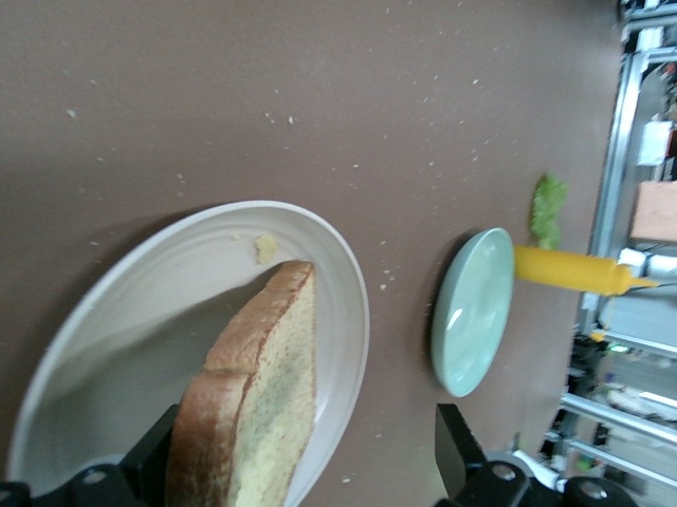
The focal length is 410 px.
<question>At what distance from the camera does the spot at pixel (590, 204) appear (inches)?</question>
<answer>~44 in</answer>
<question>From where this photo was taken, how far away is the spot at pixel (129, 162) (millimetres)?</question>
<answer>~168 mm</answer>
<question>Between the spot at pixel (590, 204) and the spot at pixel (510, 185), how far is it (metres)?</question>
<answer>~0.74 m</answer>
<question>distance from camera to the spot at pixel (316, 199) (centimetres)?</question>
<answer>~26 cm</answer>
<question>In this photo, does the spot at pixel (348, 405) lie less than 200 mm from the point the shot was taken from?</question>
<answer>nope</answer>
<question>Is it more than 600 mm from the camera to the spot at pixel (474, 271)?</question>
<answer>nope</answer>
